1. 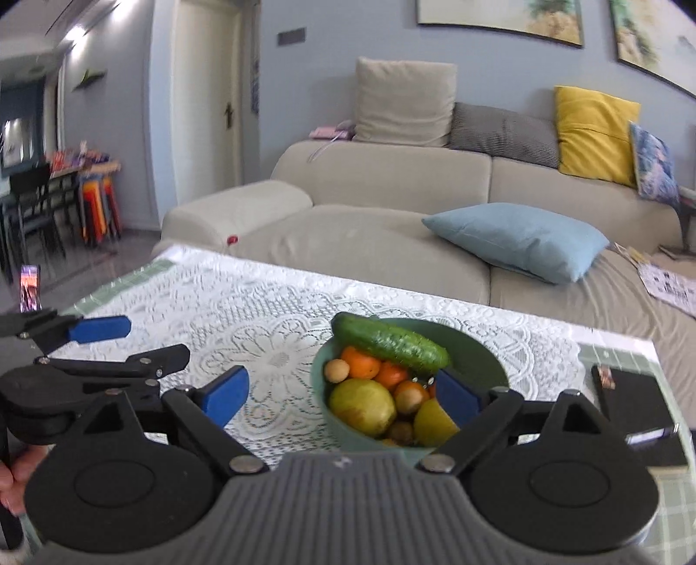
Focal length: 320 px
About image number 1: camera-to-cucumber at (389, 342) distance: 32.6 centimetres
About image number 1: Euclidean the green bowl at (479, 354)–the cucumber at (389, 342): 10.8 centimetres
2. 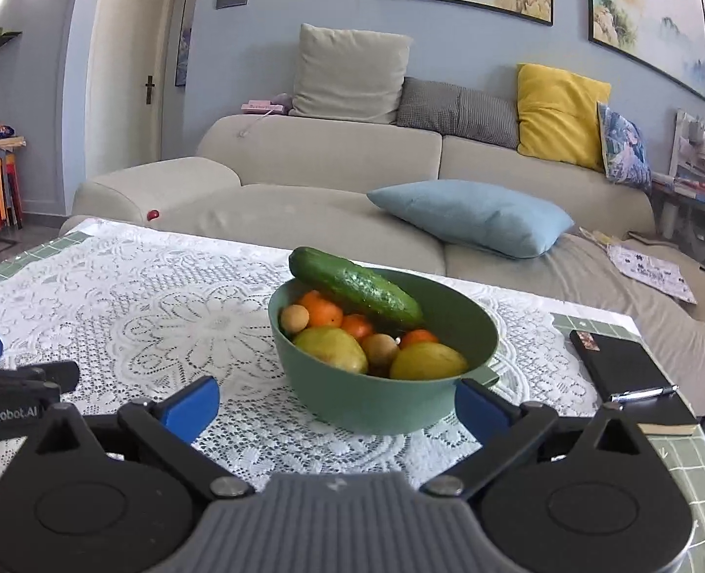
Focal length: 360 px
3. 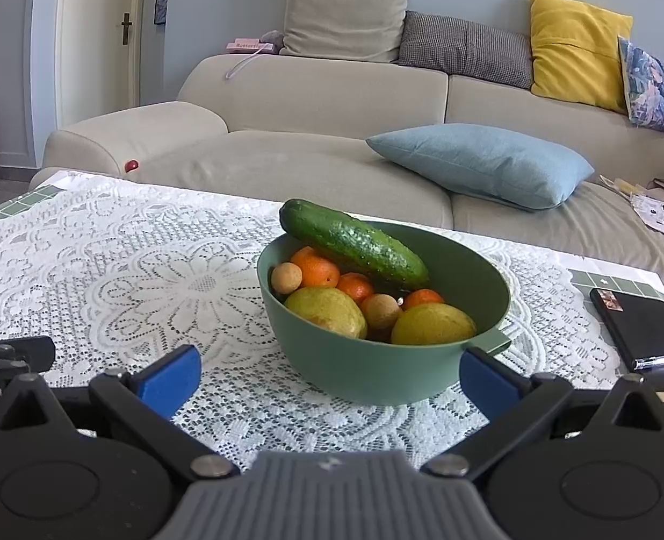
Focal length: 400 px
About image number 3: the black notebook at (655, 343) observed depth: 34.6 centimetres
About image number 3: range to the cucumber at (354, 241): 32.8 centimetres
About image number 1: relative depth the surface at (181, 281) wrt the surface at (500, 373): 36.6 centimetres
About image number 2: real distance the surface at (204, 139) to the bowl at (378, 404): 149.3 centimetres
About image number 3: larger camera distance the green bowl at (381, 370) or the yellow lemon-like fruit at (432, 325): The yellow lemon-like fruit
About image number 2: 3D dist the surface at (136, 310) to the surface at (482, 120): 132.5 centimetres
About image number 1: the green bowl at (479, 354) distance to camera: 34.1 centimetres
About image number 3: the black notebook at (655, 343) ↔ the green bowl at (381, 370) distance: 35.7 centimetres
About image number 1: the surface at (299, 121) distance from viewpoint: 155.0 centimetres
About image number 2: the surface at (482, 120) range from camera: 124.9 centimetres
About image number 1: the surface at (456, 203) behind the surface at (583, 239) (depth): 54.9 centimetres
